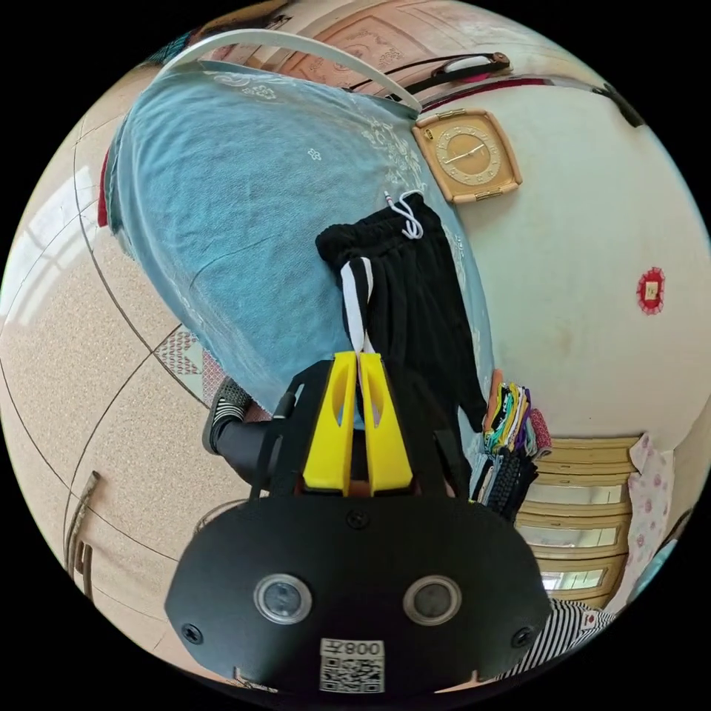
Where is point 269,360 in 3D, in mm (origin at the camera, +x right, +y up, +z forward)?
(-106, 1, 235)

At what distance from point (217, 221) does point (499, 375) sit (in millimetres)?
1633

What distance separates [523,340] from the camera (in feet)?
3.77

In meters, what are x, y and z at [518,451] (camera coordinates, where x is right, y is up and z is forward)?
(0.977, -0.551, 0.985)

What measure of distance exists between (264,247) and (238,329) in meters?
0.09

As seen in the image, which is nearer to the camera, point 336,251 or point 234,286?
point 234,286

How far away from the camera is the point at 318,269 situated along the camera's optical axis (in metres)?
0.24

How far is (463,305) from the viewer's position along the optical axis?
66.4 centimetres

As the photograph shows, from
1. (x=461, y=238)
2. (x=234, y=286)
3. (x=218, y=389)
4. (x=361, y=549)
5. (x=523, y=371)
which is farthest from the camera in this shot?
(x=523, y=371)

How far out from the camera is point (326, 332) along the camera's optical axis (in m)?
0.26

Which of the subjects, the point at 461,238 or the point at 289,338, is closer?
the point at 289,338

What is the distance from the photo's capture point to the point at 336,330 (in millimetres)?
265

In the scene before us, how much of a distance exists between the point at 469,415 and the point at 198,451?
1075 millimetres

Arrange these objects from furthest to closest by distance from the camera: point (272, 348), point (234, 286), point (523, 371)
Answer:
point (523, 371), point (272, 348), point (234, 286)

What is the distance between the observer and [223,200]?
0.15 m

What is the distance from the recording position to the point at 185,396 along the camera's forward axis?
57.8 cm

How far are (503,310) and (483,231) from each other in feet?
1.66

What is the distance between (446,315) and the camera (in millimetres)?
553

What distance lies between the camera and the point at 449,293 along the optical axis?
563 mm

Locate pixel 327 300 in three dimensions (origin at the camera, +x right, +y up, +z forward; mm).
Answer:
(-39, 76, 253)

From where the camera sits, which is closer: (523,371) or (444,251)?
(444,251)

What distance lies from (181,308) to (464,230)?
1184 mm

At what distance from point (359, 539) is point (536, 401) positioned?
6.834ft
